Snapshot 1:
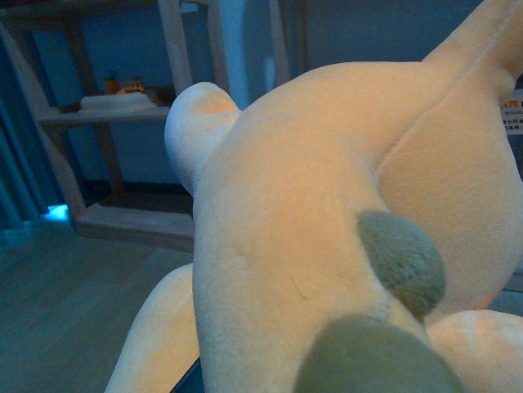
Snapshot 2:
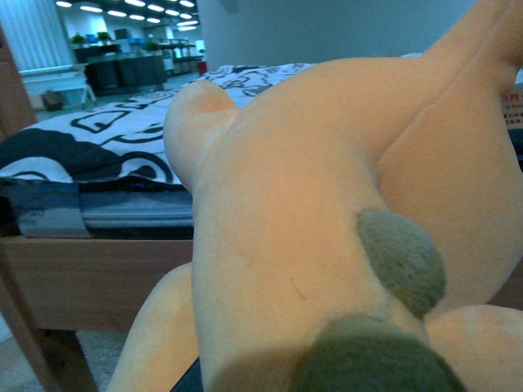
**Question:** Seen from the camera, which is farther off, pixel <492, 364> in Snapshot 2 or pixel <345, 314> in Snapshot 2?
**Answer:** Pixel <492, 364> in Snapshot 2.

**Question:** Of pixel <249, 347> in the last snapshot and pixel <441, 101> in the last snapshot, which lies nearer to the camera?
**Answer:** Pixel <249, 347> in the last snapshot.

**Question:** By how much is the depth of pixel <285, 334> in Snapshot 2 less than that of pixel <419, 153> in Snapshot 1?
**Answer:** 4.0 cm.

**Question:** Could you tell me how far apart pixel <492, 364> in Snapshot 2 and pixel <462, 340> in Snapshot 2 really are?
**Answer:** About 0.9 cm.

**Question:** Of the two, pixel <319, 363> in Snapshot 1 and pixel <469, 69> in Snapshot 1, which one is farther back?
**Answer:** Pixel <469, 69> in Snapshot 1.

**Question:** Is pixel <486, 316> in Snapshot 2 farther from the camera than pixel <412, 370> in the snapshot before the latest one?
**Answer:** Yes.

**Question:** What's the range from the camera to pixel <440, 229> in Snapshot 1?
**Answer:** About 10.7 cm.

